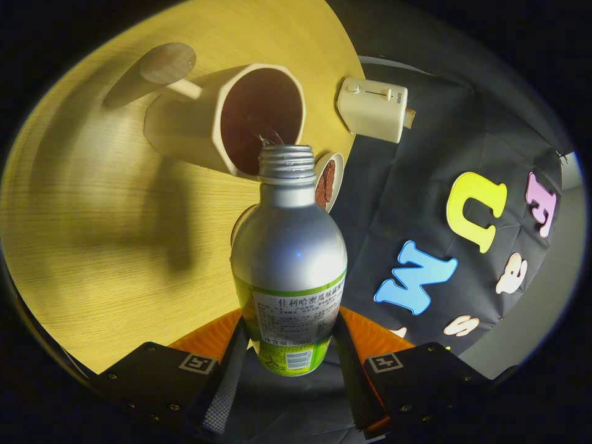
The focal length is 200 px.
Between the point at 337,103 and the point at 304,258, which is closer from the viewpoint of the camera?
the point at 304,258

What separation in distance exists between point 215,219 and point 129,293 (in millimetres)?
164

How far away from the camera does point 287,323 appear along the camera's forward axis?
9.1cm

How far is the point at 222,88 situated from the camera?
0.084 meters

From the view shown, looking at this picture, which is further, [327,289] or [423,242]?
[423,242]

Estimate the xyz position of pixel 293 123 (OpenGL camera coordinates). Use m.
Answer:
(-0.002, 0.106, -0.168)

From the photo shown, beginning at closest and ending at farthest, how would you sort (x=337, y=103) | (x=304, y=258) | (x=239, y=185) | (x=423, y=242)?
(x=304, y=258) < (x=239, y=185) < (x=337, y=103) < (x=423, y=242)

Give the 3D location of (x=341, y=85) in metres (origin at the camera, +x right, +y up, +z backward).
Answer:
(0.123, 0.421, -0.410)

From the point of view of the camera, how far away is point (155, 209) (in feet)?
0.592

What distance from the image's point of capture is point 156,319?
198mm

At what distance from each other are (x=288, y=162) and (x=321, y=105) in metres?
0.405

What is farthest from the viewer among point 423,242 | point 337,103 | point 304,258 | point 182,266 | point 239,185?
point 423,242

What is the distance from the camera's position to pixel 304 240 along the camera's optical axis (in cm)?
8.5

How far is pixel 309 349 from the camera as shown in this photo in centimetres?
10.4

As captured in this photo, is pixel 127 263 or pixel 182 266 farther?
pixel 182 266

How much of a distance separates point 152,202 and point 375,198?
28.78 inches

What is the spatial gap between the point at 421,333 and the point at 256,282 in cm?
101.3

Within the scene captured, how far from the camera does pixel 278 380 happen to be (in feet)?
1.905

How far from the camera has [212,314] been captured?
0.967 feet

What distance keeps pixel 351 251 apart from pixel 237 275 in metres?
0.747

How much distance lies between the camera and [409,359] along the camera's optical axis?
0.198 feet

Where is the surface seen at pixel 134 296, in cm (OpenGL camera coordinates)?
(-19.7, -10.2, -16.9)

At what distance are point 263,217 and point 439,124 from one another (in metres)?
0.922
